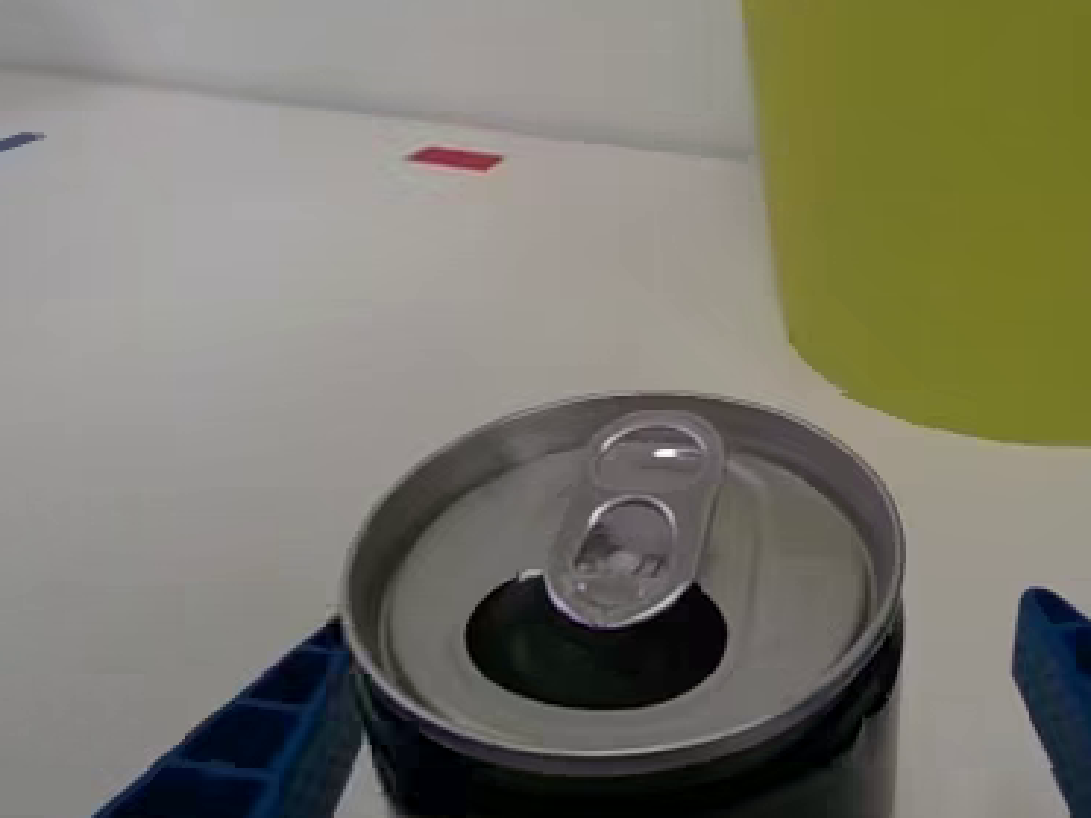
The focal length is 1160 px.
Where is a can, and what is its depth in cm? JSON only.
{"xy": [634, 746], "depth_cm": 8.9}
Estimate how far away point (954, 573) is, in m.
0.259
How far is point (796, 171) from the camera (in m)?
0.307
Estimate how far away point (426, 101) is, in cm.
56.5
